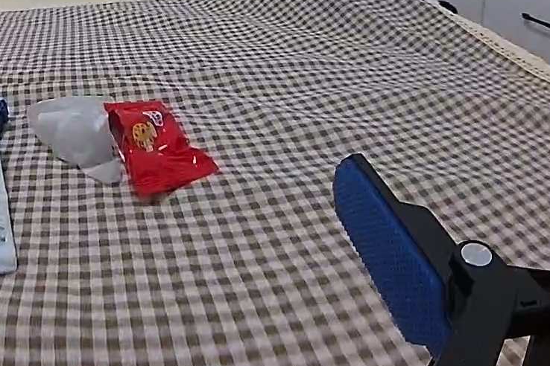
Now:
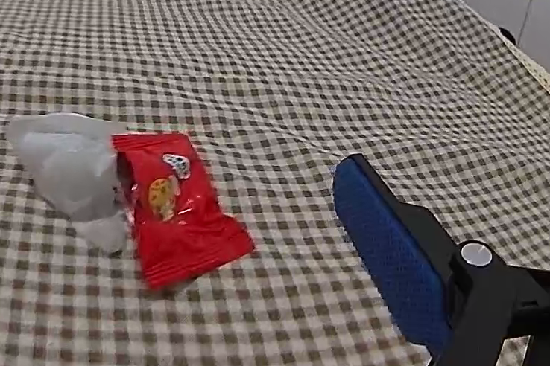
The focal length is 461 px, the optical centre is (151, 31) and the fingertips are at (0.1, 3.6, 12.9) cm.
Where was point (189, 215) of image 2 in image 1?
[166, 149]
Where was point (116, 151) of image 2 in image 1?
[107, 112]
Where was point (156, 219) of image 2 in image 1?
[140, 151]
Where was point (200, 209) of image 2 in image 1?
[173, 144]
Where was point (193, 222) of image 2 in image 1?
[169, 153]
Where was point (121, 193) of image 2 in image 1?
[115, 141]
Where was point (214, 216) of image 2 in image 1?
[186, 149]
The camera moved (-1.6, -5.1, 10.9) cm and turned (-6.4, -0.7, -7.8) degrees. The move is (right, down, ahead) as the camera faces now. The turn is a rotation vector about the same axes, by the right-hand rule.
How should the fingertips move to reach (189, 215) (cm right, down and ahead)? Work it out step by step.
Match in image 1: (166, 149)
Lens distortion: too large to triangulate
Estimated depth ≈ 24.1 cm
Right of the camera ≈ 2.1 cm
Down from the camera ≈ 10.3 cm
Offset = (right, down, depth) - fingertips = (2.1, 10.3, 24.1) - (0.1, 3.6, 12.9) = (2.0, 6.7, 11.2) cm
Would the fingertips close on that exact spot? no
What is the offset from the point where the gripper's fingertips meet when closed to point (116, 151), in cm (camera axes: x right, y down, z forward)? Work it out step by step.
Match in image 1: (107, 112)
Lens distortion: small
Corrected for the turn = (107, 112) rotated by (6.4, 0.7, 7.8) degrees = (106, 54)
Shift in y = 54 - 151 = -97 px
Pixels from centre = 54 - 31 = 23 px
Depth = (focal length * move down - pixels from centre * move ahead) / shift = (461 * (-5.1) - 23 * 10.9) / (-97) = (-2351.1 - 250.7) / (-97) = -2601.8 / (-97) = 26.8 cm
Right of the camera ≈ -2.1 cm
Down from the camera ≈ 7.2 cm
Offset = (right, down, depth) - fingertips = (-2.1, 7.2, 26.8) - (0.1, 3.6, 12.9) = (-2.2, 3.6, 13.9) cm
Would the fingertips close on that exact spot? no
